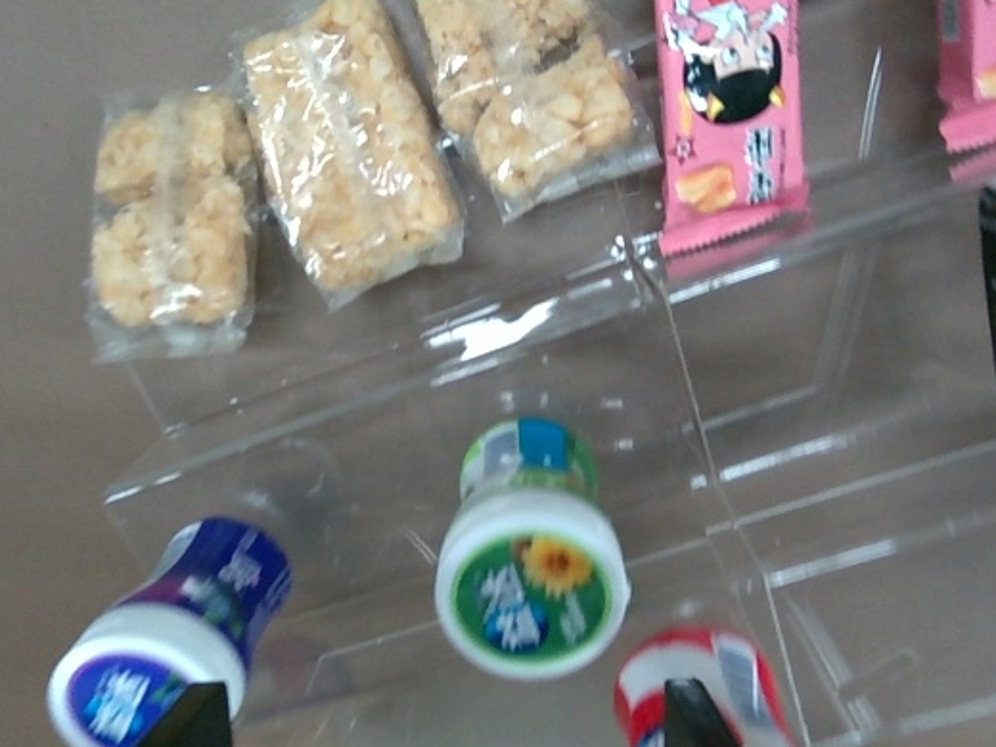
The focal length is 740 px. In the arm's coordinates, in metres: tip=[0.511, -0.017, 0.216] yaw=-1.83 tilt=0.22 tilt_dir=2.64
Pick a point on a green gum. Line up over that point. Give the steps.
Green gum: pixel (531, 583)
Where the gripper would land: (475, 561)
Offset right in the image: about 0.015 m
Offset up in the image: about -0.006 m
Image right, in the arm's axes = (cos(yaw), sin(yaw)) = (cos(-1.83), sin(-1.83)) = (-0.256, -0.967)
Image up, in the arm's axes = (-sin(yaw), cos(yaw)) = (0.967, -0.256)
Move = offset right * image right + offset up * image up = 0.015 * (-0.256, -0.967) + (-0.006) * (0.967, -0.256) = (-0.010, -0.013) m
Target = tip + move = (0.511, -0.017) + (-0.010, -0.013) = (0.501, -0.030) m
Distance to move = sqrt((-0.010)^2 + (-0.013)^2) = 0.016 m
Lined up to begin with (within 0.02 m)? 0.016 < 0.02, so yes
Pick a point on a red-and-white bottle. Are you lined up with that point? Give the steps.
Red-and-white bottle: pixel (648, 719)
Where the gripper would land: (475, 561)
Offset right in the image: about 0.048 m
Offset up in the image: about -0.046 m
Image right, in the arm's axes = (cos(yaw), sin(yaw)) = (cos(-1.83), sin(-1.83)) = (-0.256, -0.967)
Image up, in the arm's axes = (-sin(yaw), cos(yaw)) = (0.967, -0.256)
Move = offset right * image right + offset up * image up = 0.048 * (-0.256, -0.967) + (-0.046) * (0.967, -0.256) = (-0.057, -0.035) m
Target = tip + move = (0.511, -0.017) + (-0.057, -0.035) = (0.454, -0.052) m
Distance to move = sqrt((-0.057)^2 + (-0.035)^2) = 0.067 m
Lined up (within 0.02 m)? 0.067 >= 0.02, so no
